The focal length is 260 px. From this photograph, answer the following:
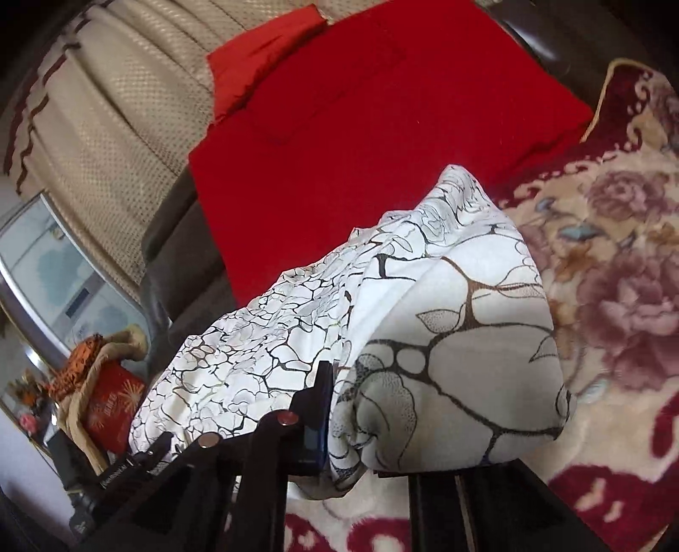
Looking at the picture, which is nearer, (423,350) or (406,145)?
(423,350)

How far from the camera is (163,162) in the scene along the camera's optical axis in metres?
0.716

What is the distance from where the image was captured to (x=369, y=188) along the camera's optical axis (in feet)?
1.346

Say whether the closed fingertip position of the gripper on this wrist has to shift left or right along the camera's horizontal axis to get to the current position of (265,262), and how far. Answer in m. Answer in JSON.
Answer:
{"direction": "left", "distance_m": 0.162}

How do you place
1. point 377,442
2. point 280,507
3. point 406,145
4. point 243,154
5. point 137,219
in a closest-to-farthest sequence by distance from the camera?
point 280,507, point 377,442, point 406,145, point 243,154, point 137,219

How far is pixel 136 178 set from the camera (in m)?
0.732

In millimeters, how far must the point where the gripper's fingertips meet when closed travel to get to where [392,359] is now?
54

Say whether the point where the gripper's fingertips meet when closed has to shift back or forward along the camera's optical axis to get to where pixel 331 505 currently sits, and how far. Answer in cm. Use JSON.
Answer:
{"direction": "forward", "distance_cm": 3.4}

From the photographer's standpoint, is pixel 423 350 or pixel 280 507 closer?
pixel 280 507

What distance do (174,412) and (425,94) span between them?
54.9 centimetres

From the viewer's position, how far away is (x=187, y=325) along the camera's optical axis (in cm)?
68.7

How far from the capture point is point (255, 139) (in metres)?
0.482

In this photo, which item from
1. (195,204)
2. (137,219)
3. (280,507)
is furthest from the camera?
(137,219)

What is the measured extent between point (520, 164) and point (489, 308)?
0.383m

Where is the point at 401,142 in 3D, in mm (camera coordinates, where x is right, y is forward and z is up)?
(94, 373, 256)

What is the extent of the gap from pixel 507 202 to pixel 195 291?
0.802 metres

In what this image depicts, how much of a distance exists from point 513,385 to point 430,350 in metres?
0.029

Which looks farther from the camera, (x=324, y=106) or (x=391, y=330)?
(x=324, y=106)

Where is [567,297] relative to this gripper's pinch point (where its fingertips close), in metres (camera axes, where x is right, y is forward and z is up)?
(0.175, 0.021, 0.036)

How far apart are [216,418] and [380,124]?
46.9 centimetres

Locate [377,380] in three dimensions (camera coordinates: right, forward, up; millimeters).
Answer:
(10, 78, -26)

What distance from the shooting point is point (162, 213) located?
70.5cm

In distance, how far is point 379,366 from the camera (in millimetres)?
80

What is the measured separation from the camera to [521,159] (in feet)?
0.977

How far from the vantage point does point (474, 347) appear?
7.2 cm

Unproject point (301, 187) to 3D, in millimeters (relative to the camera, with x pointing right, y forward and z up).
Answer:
(-81, 458, 206)
